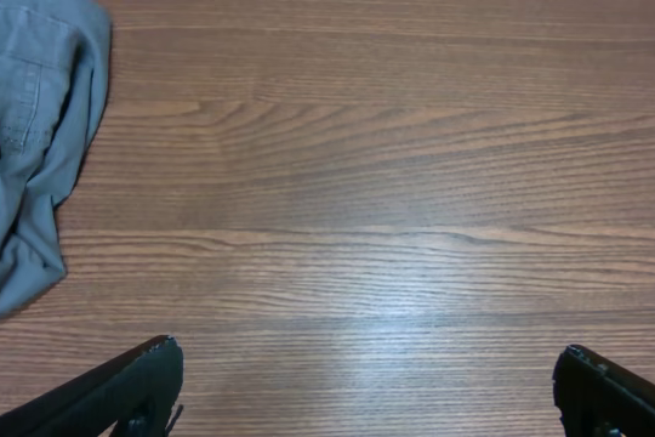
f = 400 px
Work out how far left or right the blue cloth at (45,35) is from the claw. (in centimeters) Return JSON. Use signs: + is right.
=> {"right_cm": -25}
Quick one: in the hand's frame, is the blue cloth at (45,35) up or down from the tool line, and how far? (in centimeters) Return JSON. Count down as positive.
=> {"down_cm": -7}
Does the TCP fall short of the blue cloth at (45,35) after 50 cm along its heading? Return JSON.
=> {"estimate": false}
